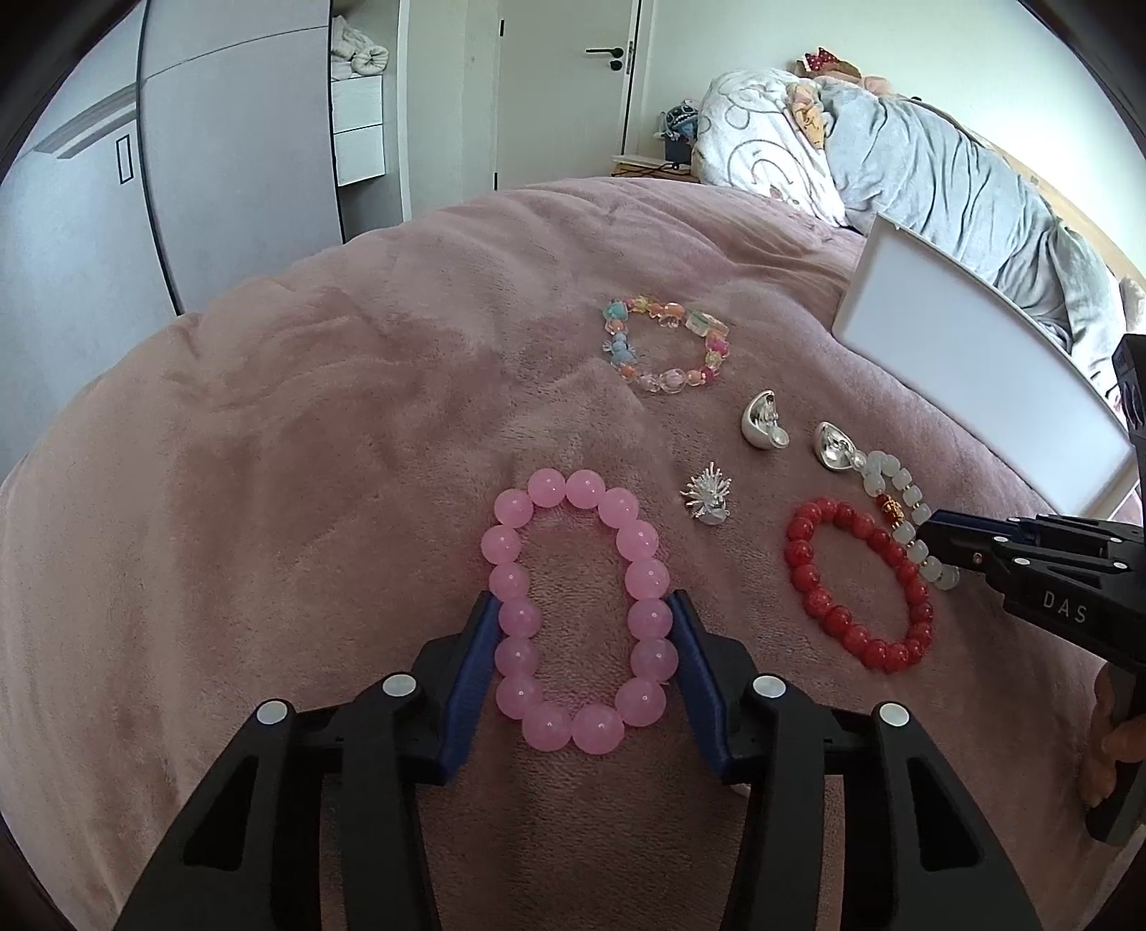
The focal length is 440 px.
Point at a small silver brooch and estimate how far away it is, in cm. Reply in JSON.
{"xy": [706, 493], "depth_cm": 14.2}
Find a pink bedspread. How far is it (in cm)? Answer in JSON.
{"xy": [256, 512], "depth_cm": 11.2}
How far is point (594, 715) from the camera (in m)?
0.095
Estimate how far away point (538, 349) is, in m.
0.187
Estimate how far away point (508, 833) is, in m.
0.074
